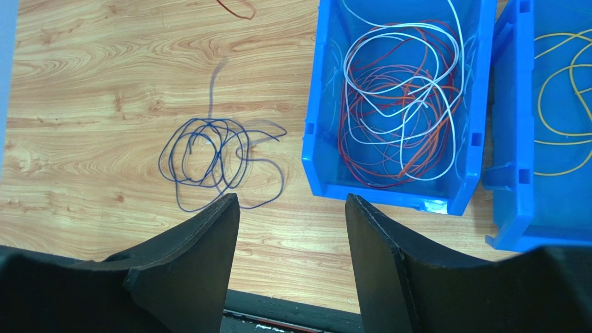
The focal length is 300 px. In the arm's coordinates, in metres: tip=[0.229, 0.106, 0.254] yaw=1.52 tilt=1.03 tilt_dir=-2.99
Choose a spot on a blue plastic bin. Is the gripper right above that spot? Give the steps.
Blue plastic bin: at (541, 202)
Going straight down, the gripper lands at: (356, 199)
Gap right in the image ≈ 0.193 m
Gap up in the image ≈ -0.006 m
Image right, in the arm's axes = (cos(yaw), sin(yaw)) = (cos(1.52), sin(1.52)) = (0.051, 0.999)
Image up, in the arm's axes = (-sin(yaw), cos(yaw)) = (-0.999, 0.051)
Move = gap right * image right + gap up * image up = 0.193 * (0.051, 0.999) + (-0.006) * (-0.999, 0.051) = (0.016, 0.193) m
Goal = tip + move = (0.229, 0.106) + (0.016, 0.193) = (0.245, 0.299) m
Length of the move = sqrt(0.016^2 + 0.193^2) = 0.194 m
Lined up (within 0.02 m)? 0.194 >= 0.02, so no
